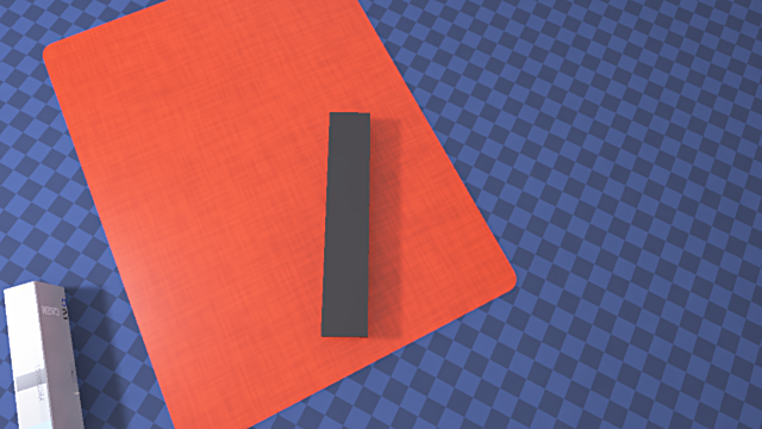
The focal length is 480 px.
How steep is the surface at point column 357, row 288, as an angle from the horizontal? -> Approx. 0°
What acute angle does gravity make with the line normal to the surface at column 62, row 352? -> Approx. 90°
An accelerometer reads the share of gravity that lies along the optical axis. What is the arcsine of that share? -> Approx. 74°
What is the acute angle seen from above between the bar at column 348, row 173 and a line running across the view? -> Approx. 90°
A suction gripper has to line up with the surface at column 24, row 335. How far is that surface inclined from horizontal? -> Approx. 0°
